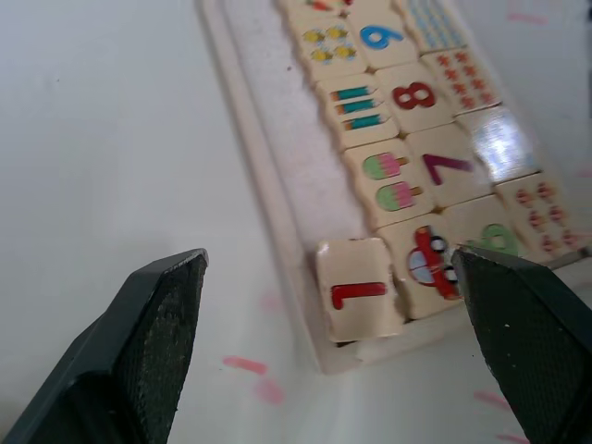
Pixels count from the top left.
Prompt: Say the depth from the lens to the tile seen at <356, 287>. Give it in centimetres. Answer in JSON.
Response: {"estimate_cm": 13.1}

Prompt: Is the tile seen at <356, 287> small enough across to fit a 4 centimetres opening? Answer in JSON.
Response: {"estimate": true}

